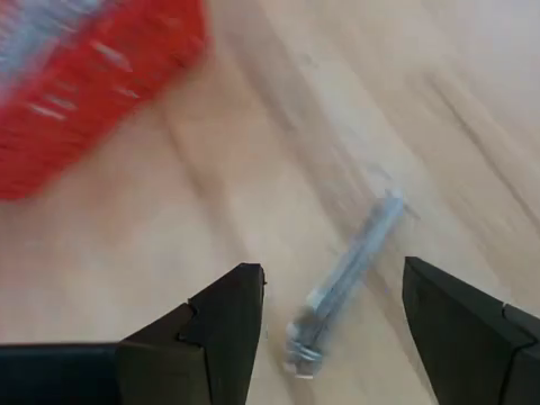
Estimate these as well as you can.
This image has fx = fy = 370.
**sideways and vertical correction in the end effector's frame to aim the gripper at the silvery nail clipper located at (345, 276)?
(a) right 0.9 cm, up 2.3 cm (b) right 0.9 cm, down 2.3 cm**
b

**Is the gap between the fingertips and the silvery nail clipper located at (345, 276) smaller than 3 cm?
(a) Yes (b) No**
b

